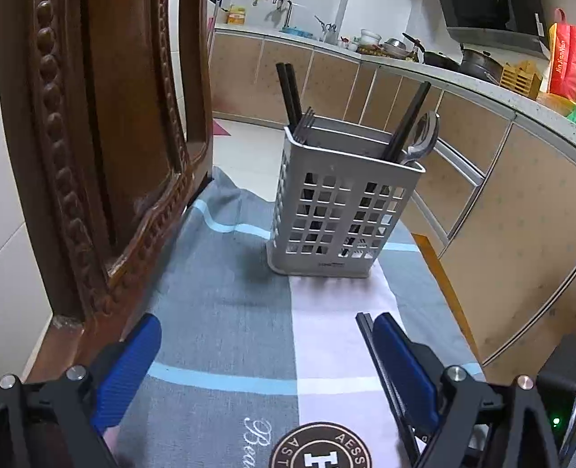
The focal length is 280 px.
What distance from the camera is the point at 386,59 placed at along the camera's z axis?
134.4cm

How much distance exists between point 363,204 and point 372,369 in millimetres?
168

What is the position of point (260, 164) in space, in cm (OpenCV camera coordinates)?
(-15.3, -40.0, 155.4)

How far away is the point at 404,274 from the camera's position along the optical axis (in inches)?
14.04

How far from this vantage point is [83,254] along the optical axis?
116 millimetres

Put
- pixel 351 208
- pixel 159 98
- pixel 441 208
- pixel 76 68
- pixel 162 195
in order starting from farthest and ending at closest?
pixel 441 208 > pixel 351 208 > pixel 162 195 > pixel 159 98 > pixel 76 68

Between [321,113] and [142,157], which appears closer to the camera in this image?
[142,157]

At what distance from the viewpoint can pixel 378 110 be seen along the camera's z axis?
146.4 centimetres

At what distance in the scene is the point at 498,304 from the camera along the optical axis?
552 millimetres

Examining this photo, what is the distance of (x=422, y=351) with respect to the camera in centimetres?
8.4

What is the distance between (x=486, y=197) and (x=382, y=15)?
1.996m

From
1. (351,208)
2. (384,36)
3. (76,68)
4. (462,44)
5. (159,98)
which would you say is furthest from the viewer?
(384,36)

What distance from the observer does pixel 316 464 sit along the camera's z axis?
0.160 m

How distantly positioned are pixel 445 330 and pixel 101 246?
360 millimetres

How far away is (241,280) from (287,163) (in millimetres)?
136

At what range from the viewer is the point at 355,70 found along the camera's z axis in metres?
1.846

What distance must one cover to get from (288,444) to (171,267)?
21.1 cm

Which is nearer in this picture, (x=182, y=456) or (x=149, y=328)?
(x=149, y=328)

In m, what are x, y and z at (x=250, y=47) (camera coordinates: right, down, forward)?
(-0.249, -1.402, 1.729)

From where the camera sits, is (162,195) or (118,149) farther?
(162,195)

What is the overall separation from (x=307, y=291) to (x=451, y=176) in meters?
0.779

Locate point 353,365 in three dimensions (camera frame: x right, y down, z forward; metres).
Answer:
(0.065, 0.127, 0.242)

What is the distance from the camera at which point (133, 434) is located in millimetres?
140
